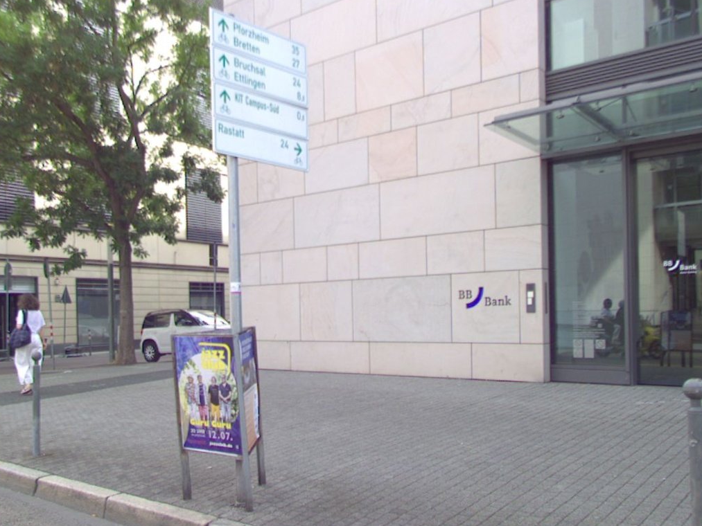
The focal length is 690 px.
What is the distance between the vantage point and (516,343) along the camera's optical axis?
433 inches

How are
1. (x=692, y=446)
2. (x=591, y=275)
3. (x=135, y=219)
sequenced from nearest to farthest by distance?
(x=692, y=446) → (x=135, y=219) → (x=591, y=275)

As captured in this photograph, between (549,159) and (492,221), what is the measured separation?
4.03 ft

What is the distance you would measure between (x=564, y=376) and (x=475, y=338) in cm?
144

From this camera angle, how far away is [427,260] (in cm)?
1193

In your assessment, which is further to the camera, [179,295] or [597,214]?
[179,295]

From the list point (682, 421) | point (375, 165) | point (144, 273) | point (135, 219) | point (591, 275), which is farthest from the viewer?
point (144, 273)

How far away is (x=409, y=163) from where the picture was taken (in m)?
12.2

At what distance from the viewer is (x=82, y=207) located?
20.0m

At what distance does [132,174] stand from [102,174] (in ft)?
5.33

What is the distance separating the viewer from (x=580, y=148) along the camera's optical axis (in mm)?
10498

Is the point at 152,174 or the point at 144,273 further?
the point at 144,273

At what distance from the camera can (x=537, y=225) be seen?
428 inches

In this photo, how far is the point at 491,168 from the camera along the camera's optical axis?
37.2ft

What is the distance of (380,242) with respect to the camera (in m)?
12.5

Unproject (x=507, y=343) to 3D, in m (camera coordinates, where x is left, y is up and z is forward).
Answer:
(-2.42, -1.24, 11.07)

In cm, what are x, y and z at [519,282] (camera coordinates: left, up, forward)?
(-257, -30, 1098)

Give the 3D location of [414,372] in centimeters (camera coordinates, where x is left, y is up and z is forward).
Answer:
(-108, -182, 1195)

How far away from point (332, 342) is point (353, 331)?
1.62 ft

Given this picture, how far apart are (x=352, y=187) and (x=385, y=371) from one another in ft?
10.8

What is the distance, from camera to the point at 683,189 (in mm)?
18584

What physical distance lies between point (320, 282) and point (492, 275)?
343 cm

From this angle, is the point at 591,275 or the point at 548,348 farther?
the point at 591,275
